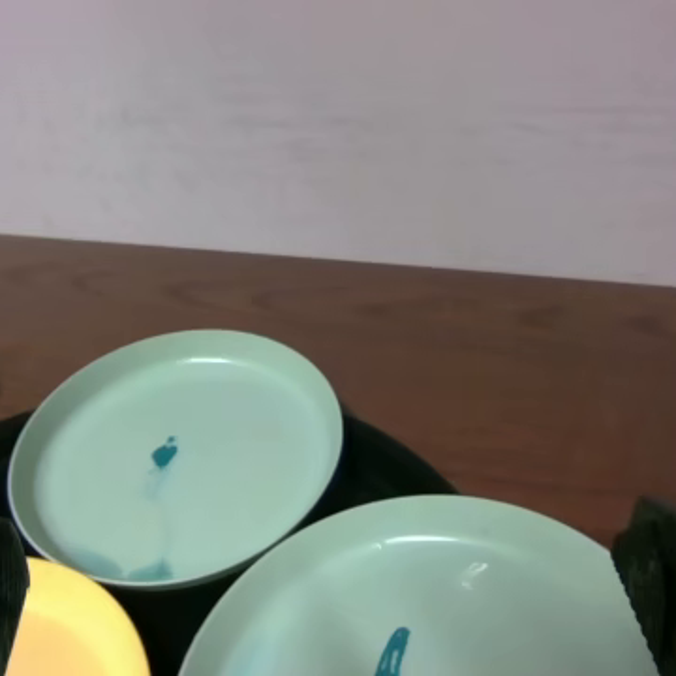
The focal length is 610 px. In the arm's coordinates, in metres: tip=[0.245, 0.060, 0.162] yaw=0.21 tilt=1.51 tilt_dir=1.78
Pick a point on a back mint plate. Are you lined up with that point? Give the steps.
Back mint plate: pixel (177, 457)
Where the gripper would land if lowered vertically: below the image
Offset right in the image ≈ -0.082 m
Offset up in the image ≈ 0.213 m
Image right, in the arm's axes = (cos(yaw), sin(yaw)) = (cos(0.21), sin(0.21)) = (0.978, 0.208)
Image up, in the arm's axes = (-sin(yaw), cos(yaw)) = (-0.208, 0.978)
Move = offset right · image right + offset up · image up = -0.082 · (0.978, 0.208) + 0.213 · (-0.208, 0.978) = (-0.124, 0.191) m
New position = tip + move = (0.245, 0.060) + (-0.124, 0.191) = (0.121, 0.251) m
Length of the move = √((-0.124)² + 0.191²) = 0.228 m
Lined up (within 0.02 m)? 0.228 ≥ 0.02, so no
